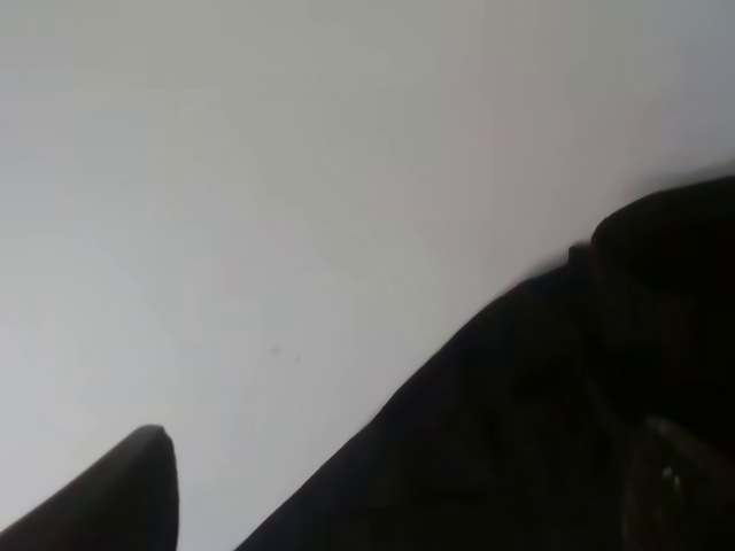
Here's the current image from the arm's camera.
What depth would a depth sensor at the camera report for the shirt @ [516, 437], in cm?
27.1
Roughly how far is the surface at [419, 189] from the shirt @ [516, 437] in the actual scene, in cm?
10.3
How far is the surface at [698, 320] from me, looking through this camera, in cm?
26.0
Work out how far the surface at [489, 95] is from the camera's viewpoint. [cm]
25.8
Checking: how far is the surface at [210, 118] from my camera right now, in cm?
26.0
How far off is the surface at [450, 78] from whoever took this picture, in cm?
25.8
